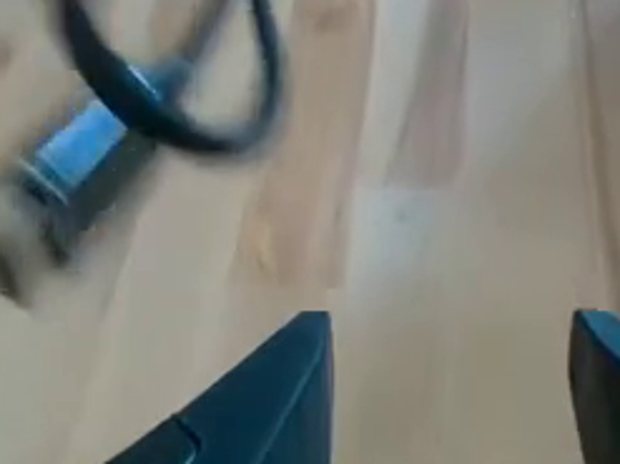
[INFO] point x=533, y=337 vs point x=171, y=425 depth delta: 205 millimetres
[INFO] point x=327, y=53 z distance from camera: 382 millimetres
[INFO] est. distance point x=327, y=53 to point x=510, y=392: 186 millimetres
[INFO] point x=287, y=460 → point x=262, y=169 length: 276 millimetres
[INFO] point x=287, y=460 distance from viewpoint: 76 millimetres
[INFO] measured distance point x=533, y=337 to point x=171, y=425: 225 millimetres
